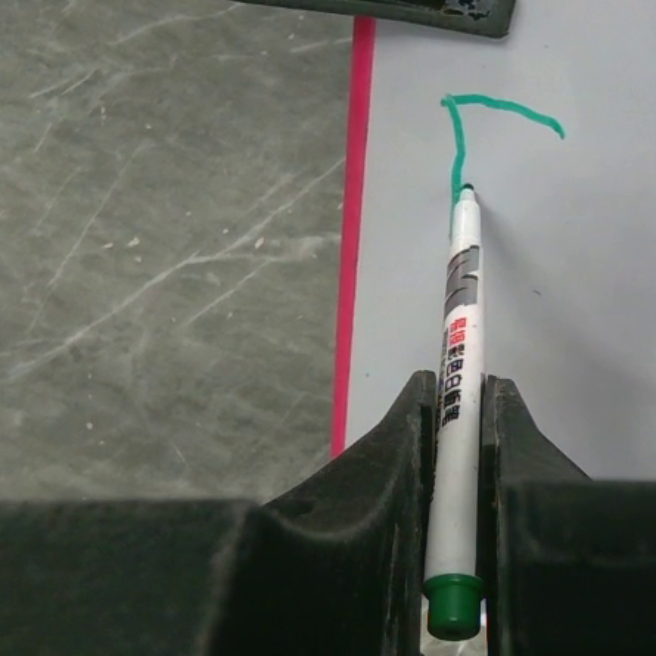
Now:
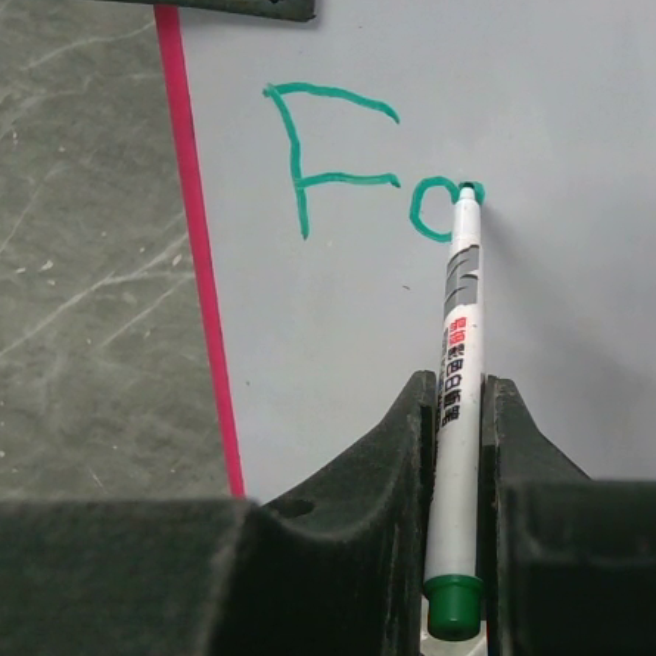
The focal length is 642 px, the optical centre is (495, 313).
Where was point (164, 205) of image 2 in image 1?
[247, 188]
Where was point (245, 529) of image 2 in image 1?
on the gripper
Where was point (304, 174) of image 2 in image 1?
[463, 181]
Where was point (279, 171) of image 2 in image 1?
[440, 177]
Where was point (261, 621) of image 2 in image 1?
on the gripper
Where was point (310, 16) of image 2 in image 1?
[504, 34]
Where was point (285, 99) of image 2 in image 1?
[460, 109]
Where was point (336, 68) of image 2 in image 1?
[515, 83]
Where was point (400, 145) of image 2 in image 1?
[560, 158]
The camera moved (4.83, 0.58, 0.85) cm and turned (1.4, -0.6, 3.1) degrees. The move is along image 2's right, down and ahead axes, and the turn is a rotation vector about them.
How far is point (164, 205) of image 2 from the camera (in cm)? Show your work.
Match in image 1: (247, 188)
Lens distortion: small
With the camera's turn undone = (247, 188) rotated by (-1.4, 0.6, -3.1) degrees = (250, 218)
Parallax in x = 250 - 164 = 86 px
Pixels from centre = 250 - 495 = -245 px
Depth = (focal length × move right - pixels from centre × move ahead) / parallax = (642 × 4.83 - (-245) × 0.85) / 86 = (3100.86 - (-208.25)) / 86 = 3309.11 / 86 = 38.5 cm
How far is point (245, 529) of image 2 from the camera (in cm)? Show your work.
Match in image 1: it moves with the camera, so can't triangulate
Depth by eye ≈ 3.9 cm
